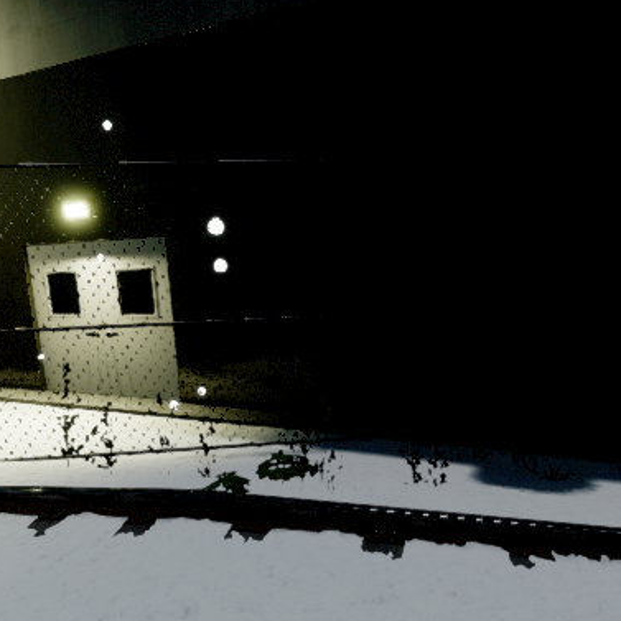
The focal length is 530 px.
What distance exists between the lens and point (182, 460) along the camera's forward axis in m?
5.29

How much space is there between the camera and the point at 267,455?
5732 mm

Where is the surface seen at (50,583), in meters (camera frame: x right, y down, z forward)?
(-1.53, 1.62, 2.98)

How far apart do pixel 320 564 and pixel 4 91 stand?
29.7ft

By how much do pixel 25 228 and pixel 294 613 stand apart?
8.47 m

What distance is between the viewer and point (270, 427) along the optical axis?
678cm

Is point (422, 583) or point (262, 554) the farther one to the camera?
point (262, 554)

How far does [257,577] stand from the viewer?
2910 millimetres

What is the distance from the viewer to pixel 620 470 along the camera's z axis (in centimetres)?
485

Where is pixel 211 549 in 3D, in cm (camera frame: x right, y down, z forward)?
(-63, 155, 325)

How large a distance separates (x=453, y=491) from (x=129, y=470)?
294 cm

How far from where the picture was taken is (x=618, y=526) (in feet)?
10.7

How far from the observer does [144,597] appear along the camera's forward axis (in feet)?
9.23

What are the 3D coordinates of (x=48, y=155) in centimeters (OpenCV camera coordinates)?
(-402, -230, 870)

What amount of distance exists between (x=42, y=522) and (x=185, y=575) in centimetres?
142

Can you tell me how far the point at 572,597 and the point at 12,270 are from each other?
9.59 meters

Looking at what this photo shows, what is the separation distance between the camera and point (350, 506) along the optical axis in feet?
11.1

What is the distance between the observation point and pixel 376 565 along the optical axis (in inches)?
117

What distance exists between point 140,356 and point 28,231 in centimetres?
286
